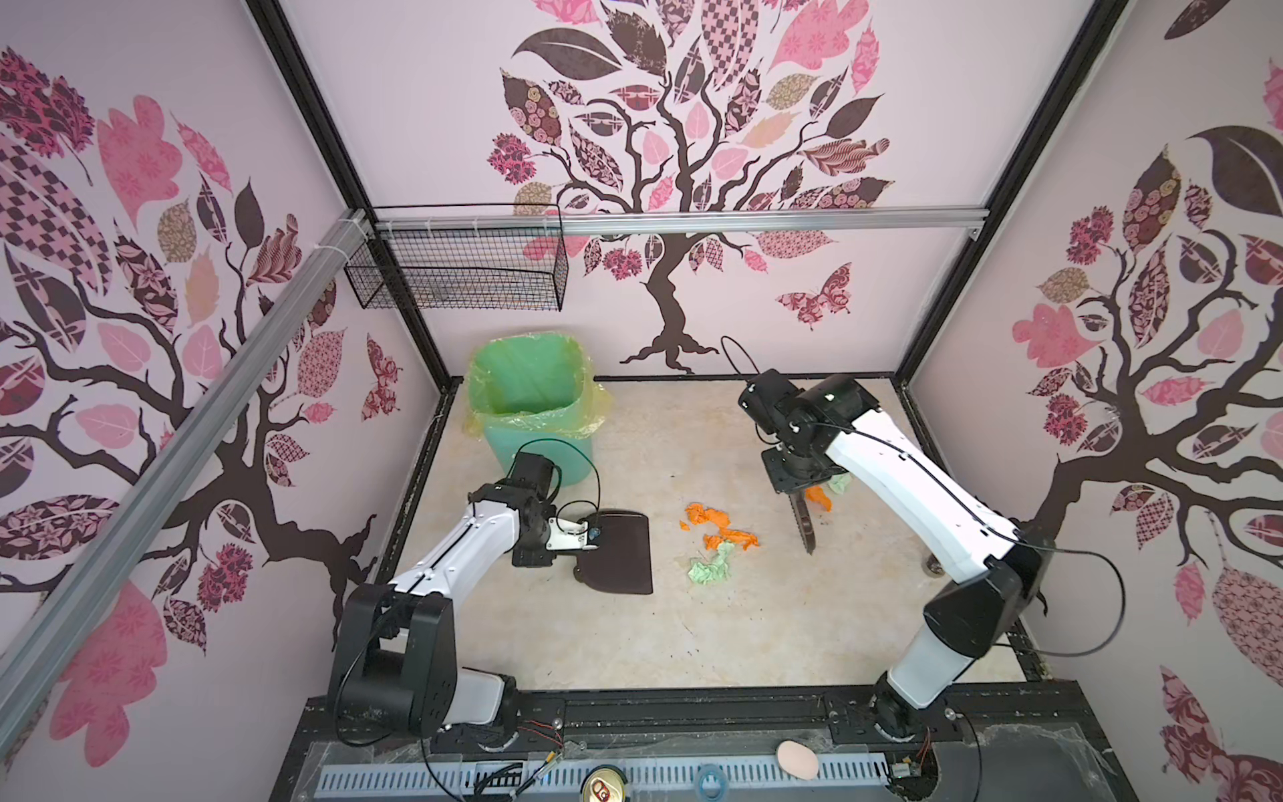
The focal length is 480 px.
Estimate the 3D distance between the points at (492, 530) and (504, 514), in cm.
3.2
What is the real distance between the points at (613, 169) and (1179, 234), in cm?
82.2
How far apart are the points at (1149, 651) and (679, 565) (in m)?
0.641
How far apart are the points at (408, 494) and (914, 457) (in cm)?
101.3
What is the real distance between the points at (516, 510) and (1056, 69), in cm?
106.3
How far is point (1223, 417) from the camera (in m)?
0.580
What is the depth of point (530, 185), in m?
0.898
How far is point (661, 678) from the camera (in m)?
0.804
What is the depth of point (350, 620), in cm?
43.3
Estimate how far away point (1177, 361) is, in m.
0.628
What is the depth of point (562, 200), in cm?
92.0
